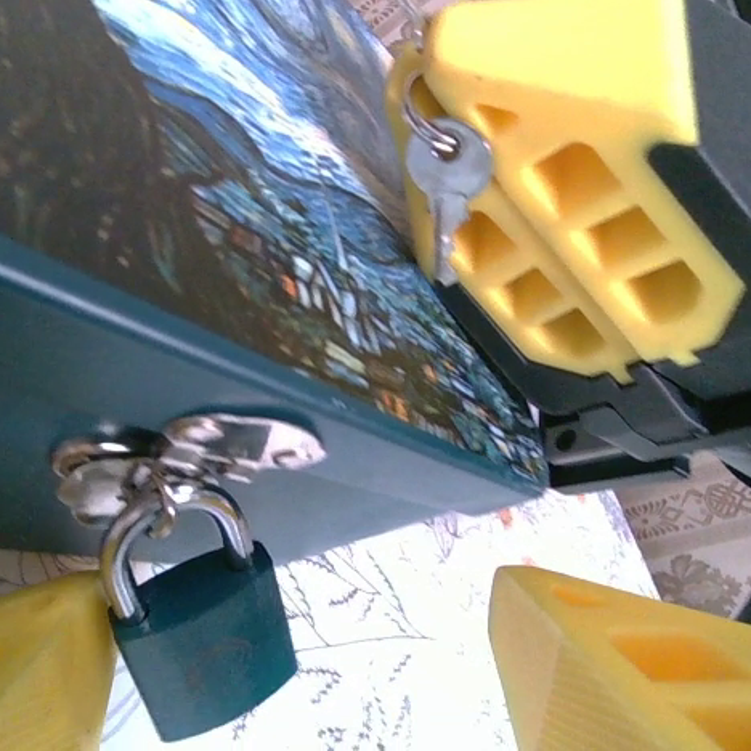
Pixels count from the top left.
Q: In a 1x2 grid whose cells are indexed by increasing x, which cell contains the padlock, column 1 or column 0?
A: Column 0.
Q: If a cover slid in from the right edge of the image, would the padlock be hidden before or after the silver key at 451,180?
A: After.
